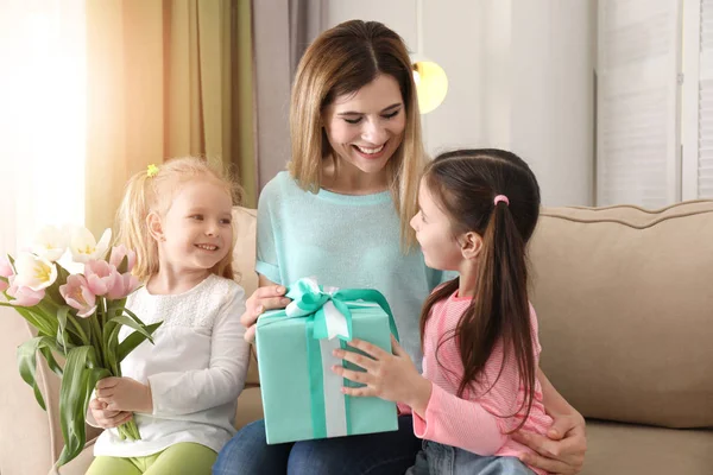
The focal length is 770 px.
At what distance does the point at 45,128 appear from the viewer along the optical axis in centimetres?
246

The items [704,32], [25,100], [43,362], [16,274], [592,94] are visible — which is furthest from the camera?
[592,94]

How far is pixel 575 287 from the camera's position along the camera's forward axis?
5.39 feet

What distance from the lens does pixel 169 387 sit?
141cm

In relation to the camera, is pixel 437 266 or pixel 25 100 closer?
pixel 437 266

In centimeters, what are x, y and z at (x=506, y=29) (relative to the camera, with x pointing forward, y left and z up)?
(322, -63, 88)

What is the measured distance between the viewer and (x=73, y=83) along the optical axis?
251 cm

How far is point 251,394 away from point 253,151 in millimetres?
1376

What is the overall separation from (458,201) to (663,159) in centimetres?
215

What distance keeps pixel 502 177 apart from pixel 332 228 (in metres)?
0.44

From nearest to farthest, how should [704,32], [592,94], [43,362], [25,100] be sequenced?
[43,362]
[25,100]
[704,32]
[592,94]

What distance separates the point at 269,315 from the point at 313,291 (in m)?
0.08

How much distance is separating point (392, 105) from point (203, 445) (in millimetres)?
732

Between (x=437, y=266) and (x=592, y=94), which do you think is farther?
(x=592, y=94)

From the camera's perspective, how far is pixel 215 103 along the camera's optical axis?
2.89 metres

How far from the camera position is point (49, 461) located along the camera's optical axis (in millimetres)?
1508

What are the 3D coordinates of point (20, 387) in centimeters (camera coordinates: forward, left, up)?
(151, 66, -30)

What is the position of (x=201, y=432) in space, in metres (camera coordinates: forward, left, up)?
(1.44, 0.29, -0.37)

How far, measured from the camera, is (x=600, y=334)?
161 centimetres

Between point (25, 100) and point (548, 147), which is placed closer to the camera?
point (25, 100)

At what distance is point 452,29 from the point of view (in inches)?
135

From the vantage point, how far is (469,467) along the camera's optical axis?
1202mm

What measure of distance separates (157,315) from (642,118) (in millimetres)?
2368
